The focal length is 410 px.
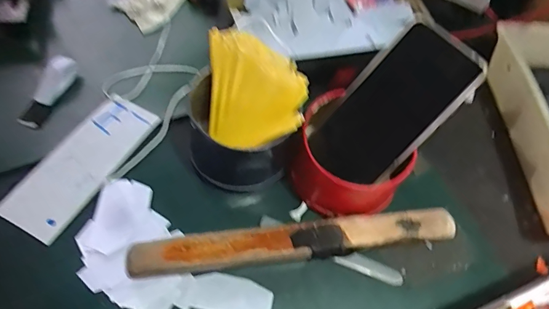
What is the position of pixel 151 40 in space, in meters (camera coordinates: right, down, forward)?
(-0.140, -0.129, 0.466)

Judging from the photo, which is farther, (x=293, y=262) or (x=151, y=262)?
(x=293, y=262)

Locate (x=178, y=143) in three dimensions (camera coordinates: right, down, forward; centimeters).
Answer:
(-9.7, -1.2, 41.4)

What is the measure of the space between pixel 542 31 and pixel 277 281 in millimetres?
412

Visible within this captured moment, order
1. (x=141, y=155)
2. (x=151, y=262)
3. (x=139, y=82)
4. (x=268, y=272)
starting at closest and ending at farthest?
(x=151, y=262) → (x=268, y=272) → (x=141, y=155) → (x=139, y=82)

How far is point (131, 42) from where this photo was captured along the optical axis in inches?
18.83

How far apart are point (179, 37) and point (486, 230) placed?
0.394m

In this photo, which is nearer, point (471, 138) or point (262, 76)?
point (262, 76)

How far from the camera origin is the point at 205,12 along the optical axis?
477 millimetres

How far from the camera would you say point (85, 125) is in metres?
0.406

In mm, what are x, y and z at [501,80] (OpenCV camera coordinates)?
(259, -85, 468)

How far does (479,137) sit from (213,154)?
293 millimetres

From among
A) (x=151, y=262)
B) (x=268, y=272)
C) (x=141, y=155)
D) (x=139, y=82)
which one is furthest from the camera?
(x=139, y=82)

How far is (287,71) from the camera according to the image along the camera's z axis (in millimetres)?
356

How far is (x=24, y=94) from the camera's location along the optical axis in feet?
1.349

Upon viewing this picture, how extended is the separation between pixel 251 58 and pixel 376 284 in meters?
0.224

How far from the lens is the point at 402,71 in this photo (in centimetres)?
35.4

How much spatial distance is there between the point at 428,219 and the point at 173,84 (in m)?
0.292

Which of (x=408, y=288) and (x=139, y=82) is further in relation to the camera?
(x=139, y=82)

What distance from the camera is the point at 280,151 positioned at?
1.239 feet

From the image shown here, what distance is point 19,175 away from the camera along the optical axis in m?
0.369

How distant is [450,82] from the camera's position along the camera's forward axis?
333 millimetres

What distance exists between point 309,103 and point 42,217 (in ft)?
0.826
